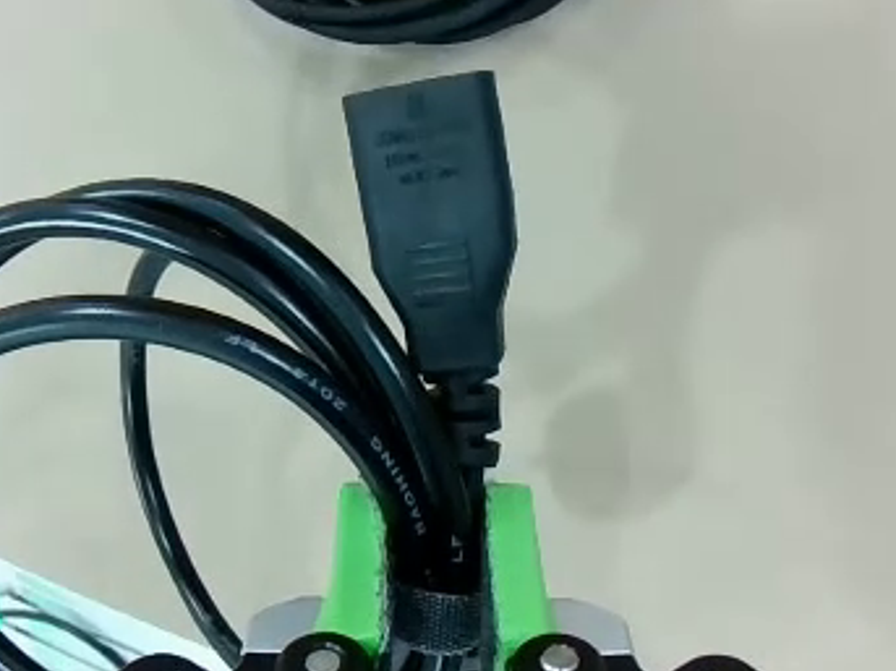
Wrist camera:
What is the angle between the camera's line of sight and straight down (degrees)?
About 26°
